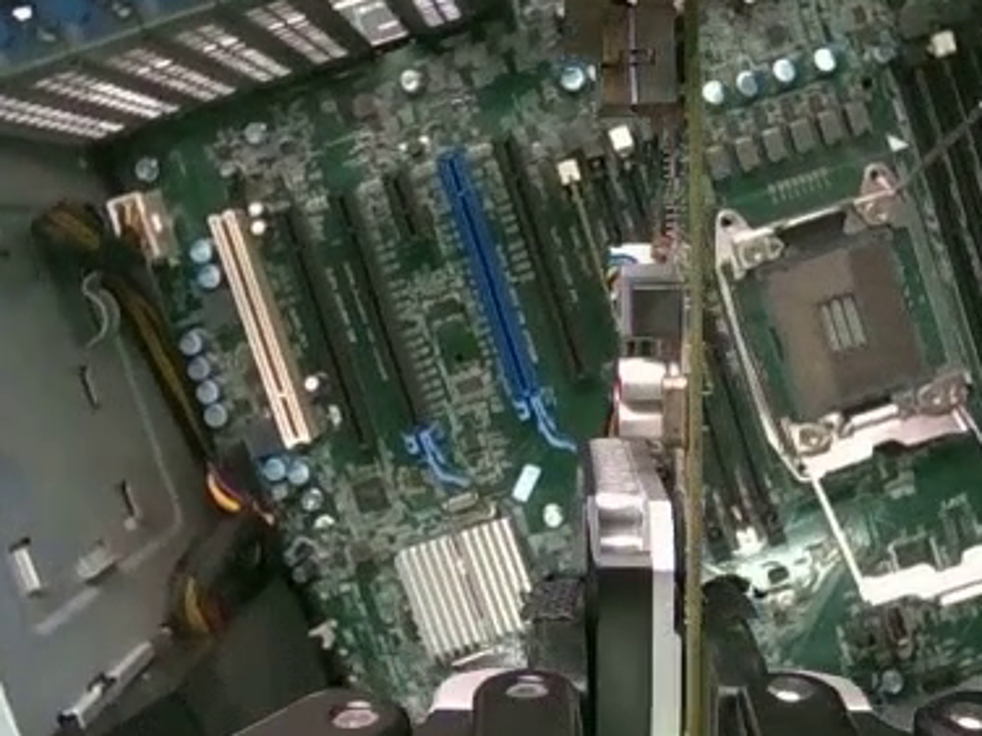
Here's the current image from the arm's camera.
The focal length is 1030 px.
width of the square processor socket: 5 centimeters
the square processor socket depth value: 37 centimeters
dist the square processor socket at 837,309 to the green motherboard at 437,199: 15 centimeters
